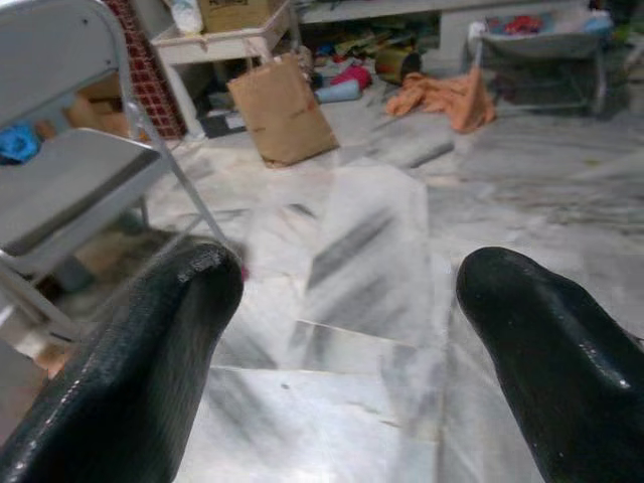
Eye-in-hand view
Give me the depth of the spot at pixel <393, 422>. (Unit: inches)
32.2
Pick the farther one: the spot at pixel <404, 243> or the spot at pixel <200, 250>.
spot at pixel <404, 243>
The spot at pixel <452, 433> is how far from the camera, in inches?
31.0
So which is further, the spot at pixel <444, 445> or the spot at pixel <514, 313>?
spot at pixel <444, 445>
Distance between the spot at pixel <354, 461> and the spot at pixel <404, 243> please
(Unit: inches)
22.8
